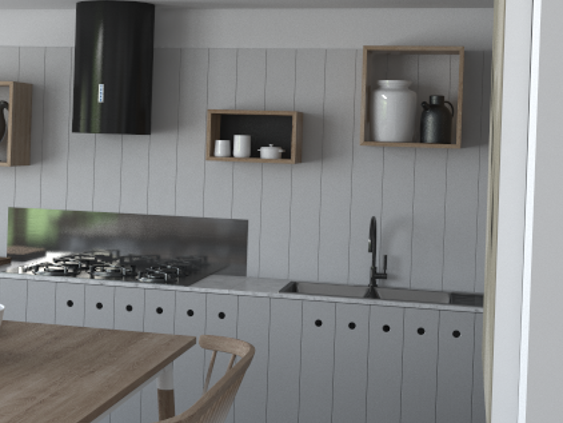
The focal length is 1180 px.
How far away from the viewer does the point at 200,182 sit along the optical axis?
246 inches

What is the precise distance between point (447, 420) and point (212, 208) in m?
1.60

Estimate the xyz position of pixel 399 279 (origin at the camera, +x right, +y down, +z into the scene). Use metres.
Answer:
(0.58, 0.34, 6.13)

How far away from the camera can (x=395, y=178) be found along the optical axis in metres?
6.10

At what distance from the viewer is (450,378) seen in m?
5.55

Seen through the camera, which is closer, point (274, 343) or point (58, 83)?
point (274, 343)

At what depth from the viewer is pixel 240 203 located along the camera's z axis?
20.4ft

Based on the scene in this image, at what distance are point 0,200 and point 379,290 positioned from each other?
6.92 ft

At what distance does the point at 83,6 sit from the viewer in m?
5.91

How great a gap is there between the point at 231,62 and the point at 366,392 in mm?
1829

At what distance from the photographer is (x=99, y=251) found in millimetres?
6359

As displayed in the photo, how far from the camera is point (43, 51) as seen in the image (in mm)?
6344

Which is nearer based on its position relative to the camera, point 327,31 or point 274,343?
point 274,343

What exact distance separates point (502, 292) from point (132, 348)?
1648mm

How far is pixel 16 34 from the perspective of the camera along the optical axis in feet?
20.9

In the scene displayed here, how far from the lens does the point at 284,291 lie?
18.8 ft

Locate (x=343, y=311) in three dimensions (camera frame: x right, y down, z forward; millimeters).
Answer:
(278, 459, 5607)

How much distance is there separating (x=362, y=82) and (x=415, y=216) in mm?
761

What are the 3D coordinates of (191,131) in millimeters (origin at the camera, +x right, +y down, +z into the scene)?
(-475, -423, 6245)

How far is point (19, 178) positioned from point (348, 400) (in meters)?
2.18
